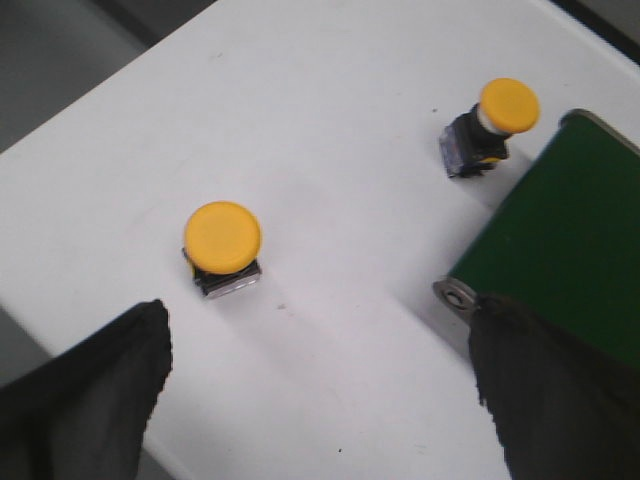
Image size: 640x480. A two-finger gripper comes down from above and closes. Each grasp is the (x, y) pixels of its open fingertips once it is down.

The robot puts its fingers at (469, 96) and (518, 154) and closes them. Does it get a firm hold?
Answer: Yes

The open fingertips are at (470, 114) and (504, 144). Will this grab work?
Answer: No

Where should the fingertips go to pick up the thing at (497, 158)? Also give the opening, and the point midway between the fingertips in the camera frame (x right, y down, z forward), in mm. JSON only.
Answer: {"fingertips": [[452, 100], [523, 159]], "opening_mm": 62, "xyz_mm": [112, -60, 332]}

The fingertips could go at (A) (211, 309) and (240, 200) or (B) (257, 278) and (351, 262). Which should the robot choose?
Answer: A

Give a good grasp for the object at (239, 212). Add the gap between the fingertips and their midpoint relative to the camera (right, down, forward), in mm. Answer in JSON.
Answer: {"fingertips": [[167, 256], [277, 247]], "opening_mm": 59, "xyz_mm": [-53, 19, 269]}

